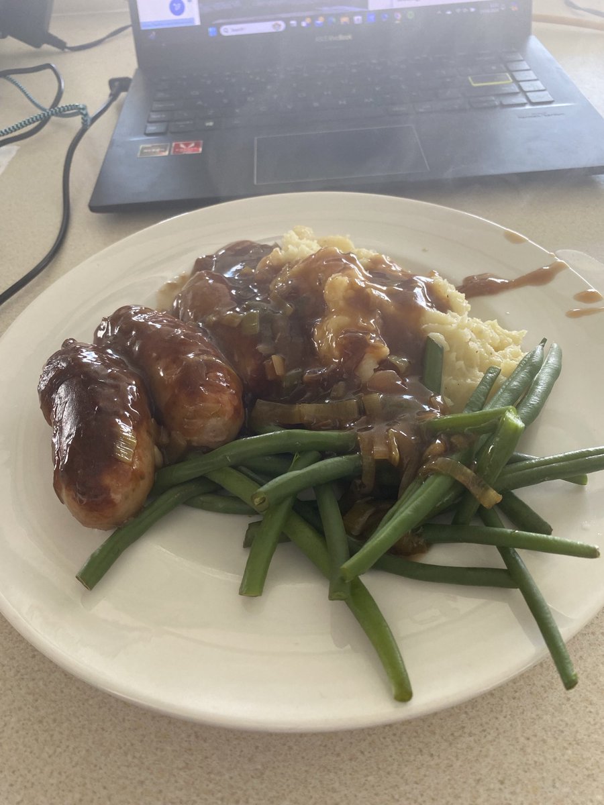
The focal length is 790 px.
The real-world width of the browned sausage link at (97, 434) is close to 4.2 cm.
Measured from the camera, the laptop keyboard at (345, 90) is 55.3 cm away.
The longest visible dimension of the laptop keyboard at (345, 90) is 27.1 cm.
